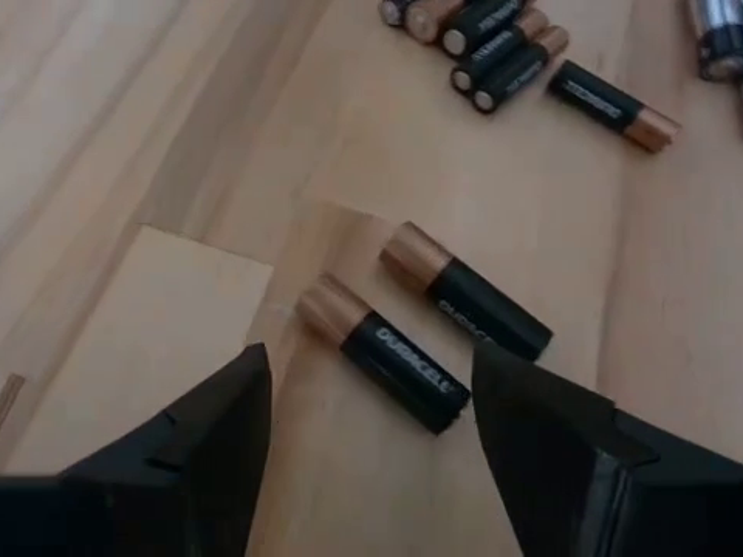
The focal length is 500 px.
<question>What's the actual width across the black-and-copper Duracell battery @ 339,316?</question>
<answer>about 1.3 centimetres</answer>
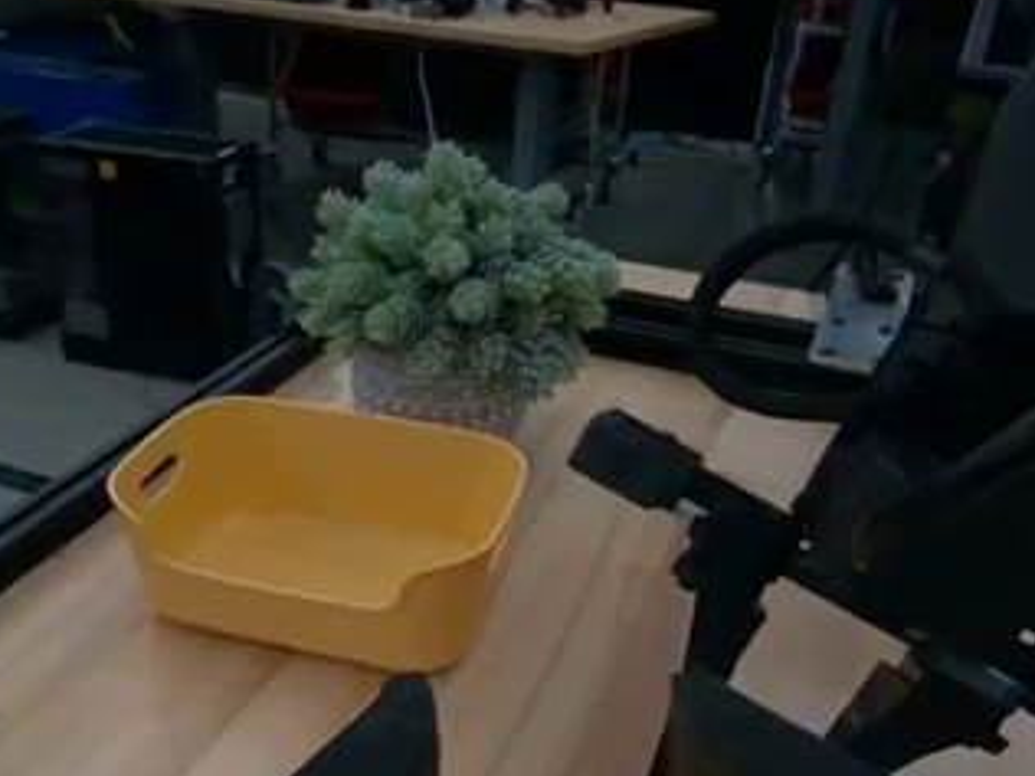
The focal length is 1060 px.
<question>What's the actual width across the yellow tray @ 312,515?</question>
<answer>about 15.7 centimetres</answer>
